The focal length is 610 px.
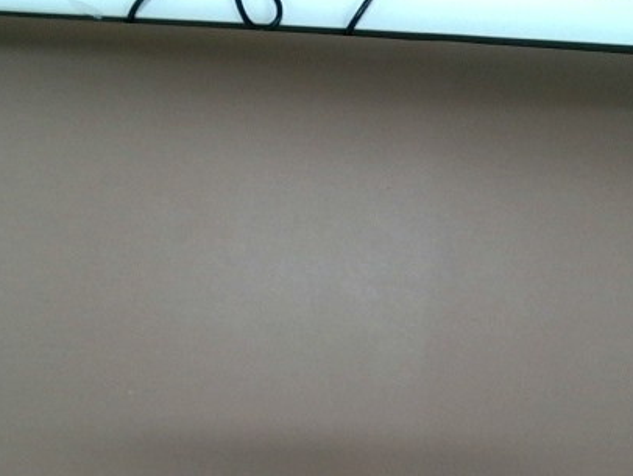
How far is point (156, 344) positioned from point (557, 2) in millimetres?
510

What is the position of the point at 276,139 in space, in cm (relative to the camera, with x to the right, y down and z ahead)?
(-3.8, -9.2, 58.8)

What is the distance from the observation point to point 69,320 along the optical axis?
56.5cm

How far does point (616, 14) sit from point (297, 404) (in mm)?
490

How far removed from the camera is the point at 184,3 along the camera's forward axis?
0.62 meters

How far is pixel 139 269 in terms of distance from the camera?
1.873 feet

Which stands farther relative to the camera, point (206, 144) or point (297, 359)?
point (206, 144)

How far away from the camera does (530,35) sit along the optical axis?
607 mm

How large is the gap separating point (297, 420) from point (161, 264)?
193 millimetres

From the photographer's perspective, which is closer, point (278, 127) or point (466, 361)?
point (466, 361)

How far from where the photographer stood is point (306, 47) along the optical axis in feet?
1.98

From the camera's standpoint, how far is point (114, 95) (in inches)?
23.58

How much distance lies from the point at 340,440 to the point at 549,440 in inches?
7.56

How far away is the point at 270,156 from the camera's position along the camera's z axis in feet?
1.92

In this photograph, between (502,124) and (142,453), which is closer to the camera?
(142,453)

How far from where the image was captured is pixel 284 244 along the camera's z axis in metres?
0.57

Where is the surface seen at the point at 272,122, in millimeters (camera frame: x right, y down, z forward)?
(-42, -109, 591)

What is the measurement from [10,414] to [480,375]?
0.44 metres

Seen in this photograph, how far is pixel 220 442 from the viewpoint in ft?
1.78

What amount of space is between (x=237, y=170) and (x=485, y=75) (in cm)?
25.4

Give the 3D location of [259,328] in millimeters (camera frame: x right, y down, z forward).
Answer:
(-53, 85, 559)
